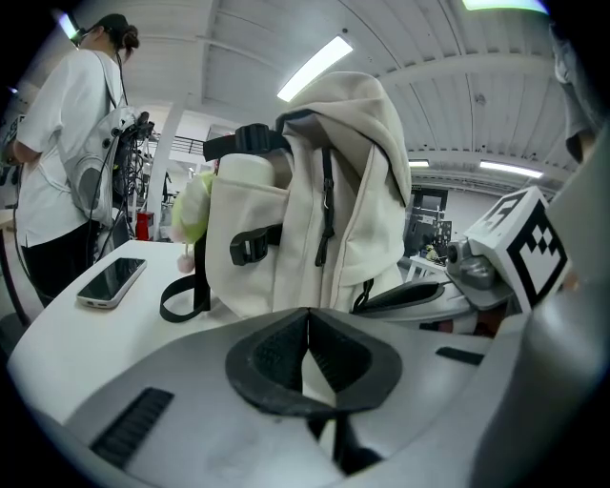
> Distance of the backpack @ (314, 220) relative to the spot at (183, 289)? Report lengths in mm. A rough figure will do.
234mm
> Is the backpack @ (314, 220) nearer than 200mm to the camera or not?
yep
> What's the 3D distance the spot at (195, 330) to the spot at (219, 141)? Report lengths in mm. A rough figure will do.
228mm
> Which of the spot at (195, 330) and the spot at (346, 341) is the camera farther from?
the spot at (195, 330)
> which one closer to camera, the spot at (183, 289) or the spot at (219, 141)?
the spot at (219, 141)
> What's the z-distance of the spot at (364, 227) from the camera? Report lengths in mm. A rough figure will do.
124mm
> Range to the spot at (228, 143)? Report lengths in mm. A rough figure will do.
127mm
